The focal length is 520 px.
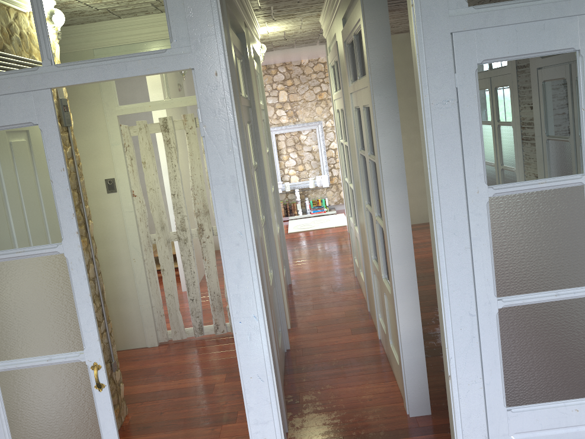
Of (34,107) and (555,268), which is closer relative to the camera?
(34,107)

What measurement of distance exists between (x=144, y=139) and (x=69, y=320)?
2941 millimetres

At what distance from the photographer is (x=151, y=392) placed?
4189 millimetres

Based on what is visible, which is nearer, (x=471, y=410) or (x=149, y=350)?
(x=471, y=410)

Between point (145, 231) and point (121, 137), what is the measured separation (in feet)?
2.90

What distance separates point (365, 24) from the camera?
2.93 m

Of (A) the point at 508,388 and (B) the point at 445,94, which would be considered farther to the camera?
(A) the point at 508,388

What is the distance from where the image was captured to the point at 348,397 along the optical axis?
3726 millimetres

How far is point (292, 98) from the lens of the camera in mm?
10065

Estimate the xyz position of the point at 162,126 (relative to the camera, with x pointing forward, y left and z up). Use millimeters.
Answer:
(4697, 1177, 837)

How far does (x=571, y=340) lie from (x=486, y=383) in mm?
362

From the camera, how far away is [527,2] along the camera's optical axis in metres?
1.79

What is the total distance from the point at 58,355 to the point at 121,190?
2885 mm

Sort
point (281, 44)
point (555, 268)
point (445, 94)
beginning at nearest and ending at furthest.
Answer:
1. point (445, 94)
2. point (555, 268)
3. point (281, 44)

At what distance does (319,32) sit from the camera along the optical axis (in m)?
6.68

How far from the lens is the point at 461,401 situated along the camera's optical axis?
2.07 meters

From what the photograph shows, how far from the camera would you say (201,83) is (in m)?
1.84

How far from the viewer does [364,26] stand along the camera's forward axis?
2.96 m

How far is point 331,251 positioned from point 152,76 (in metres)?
3.39

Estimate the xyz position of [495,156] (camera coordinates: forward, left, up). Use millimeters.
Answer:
(1909, -742, 229)

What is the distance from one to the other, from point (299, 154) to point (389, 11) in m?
4.69

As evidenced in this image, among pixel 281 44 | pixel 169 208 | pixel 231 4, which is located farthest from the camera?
pixel 281 44

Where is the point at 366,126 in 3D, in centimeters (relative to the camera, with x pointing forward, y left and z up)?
(360, -51, 64)
